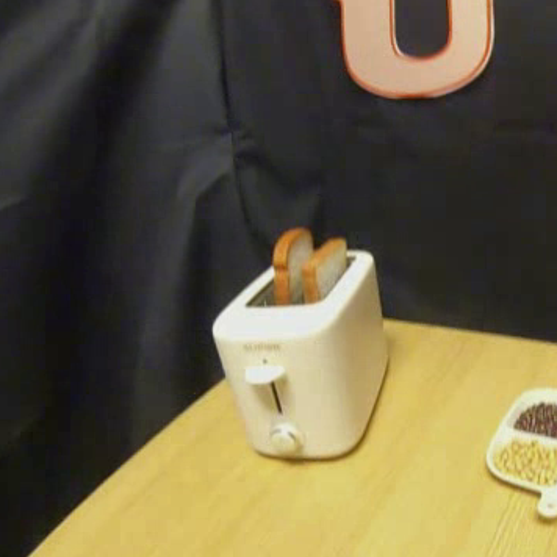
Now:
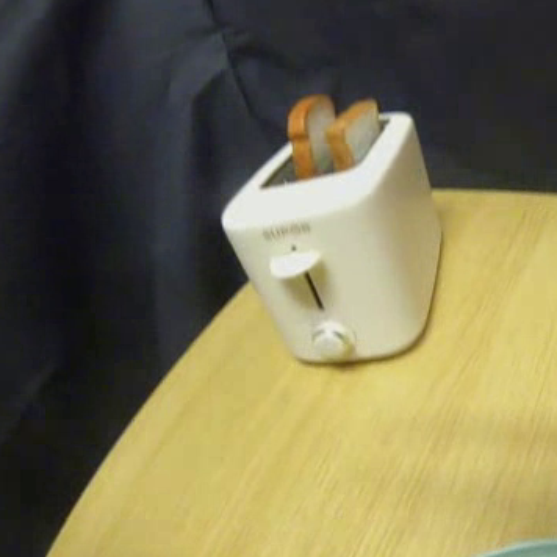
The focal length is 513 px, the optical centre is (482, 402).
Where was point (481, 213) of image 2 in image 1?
[423, 346]
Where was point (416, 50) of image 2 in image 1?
[391, 181]
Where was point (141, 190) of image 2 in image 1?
[139, 275]
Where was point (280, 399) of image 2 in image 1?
[236, 481]
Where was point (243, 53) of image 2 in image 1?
[246, 159]
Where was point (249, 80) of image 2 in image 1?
[247, 187]
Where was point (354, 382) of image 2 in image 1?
[298, 475]
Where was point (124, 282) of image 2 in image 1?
[109, 356]
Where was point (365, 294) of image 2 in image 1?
[317, 406]
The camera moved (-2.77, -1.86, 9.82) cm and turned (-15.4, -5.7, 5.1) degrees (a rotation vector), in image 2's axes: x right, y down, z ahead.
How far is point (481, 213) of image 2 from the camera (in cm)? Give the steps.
Same point in image 1: (423, 346)
Lens distortion: too large to triangulate
Estimated depth ~ 59.6 cm
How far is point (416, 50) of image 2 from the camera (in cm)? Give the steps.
Same point in image 1: (391, 181)
Lens distortion: too large to triangulate
Estimated depth ~ 54.6 cm
